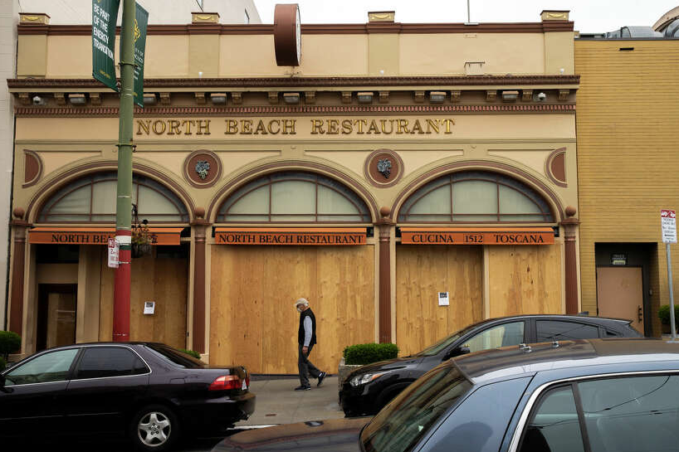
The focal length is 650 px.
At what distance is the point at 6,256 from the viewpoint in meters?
15.3

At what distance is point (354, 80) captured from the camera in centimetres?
1515

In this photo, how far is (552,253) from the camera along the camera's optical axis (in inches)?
589

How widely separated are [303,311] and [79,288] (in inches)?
232

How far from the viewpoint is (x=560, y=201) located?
590 inches

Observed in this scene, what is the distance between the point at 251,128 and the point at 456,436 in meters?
13.2

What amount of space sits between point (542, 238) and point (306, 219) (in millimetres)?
5450

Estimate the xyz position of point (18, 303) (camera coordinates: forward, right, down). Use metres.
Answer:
(15.16, -7.44, 1.81)

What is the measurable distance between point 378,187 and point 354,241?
1415 mm

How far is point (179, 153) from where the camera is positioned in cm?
1550

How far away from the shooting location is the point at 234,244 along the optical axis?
15.2 metres

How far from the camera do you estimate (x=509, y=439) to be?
9.30 feet

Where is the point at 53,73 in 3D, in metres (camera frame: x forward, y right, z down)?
(15.66, -6.87, -3.67)

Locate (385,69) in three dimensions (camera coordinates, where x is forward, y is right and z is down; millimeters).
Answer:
(15419, 1098, -3739)

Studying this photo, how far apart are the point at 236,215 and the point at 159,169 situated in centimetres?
212

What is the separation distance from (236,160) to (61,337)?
609 centimetres

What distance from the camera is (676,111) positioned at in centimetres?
1533

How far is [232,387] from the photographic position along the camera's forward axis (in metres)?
8.42
